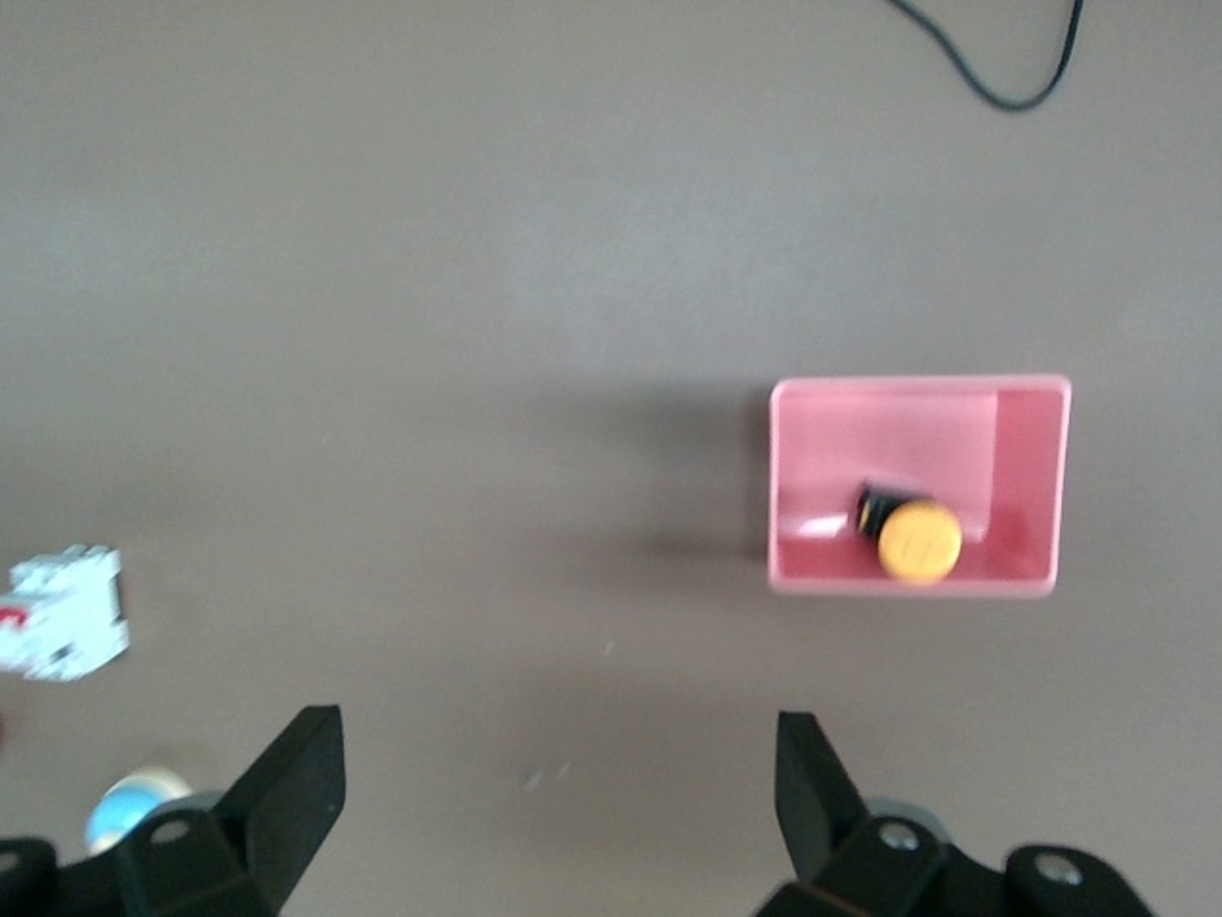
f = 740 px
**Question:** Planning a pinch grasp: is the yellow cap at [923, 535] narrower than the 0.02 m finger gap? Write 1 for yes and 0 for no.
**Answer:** 0

